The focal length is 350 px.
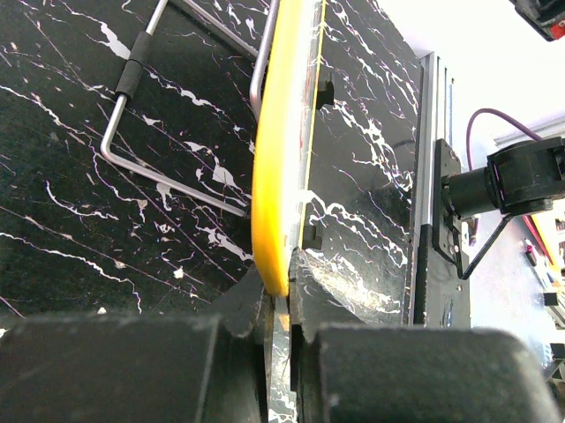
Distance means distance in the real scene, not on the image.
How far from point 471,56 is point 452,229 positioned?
0.386 meters

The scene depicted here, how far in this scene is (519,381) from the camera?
0.102 feet

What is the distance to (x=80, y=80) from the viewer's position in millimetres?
204

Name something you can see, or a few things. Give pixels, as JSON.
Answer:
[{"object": "wire stand", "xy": [163, 181]}]

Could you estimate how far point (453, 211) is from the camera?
0.494m

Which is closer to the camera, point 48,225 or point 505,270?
point 48,225

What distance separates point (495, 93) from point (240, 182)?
2.320 ft

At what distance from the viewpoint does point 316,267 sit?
0.302 m

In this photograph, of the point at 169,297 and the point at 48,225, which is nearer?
the point at 48,225

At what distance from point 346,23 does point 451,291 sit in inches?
14.88

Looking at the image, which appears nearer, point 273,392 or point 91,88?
point 91,88

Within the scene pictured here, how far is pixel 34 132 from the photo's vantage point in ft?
0.598

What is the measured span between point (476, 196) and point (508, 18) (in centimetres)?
35.1

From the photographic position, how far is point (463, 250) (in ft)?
1.638

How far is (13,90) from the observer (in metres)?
0.180

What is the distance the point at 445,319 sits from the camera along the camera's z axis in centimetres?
43.2

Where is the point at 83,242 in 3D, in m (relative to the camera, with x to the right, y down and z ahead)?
(-0.109, 0.015, 0.186)

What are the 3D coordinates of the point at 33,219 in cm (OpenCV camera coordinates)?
(-12.7, 0.3, 17.3)
